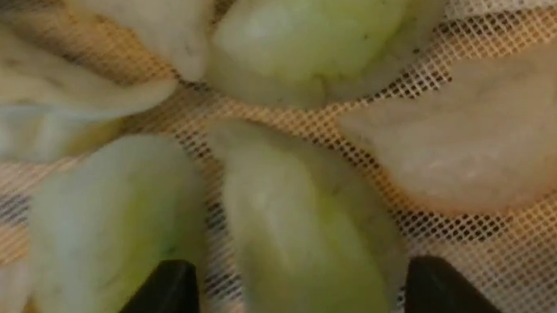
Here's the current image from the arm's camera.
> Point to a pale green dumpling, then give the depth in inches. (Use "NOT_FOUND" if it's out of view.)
(301, 223), 4.5 inches
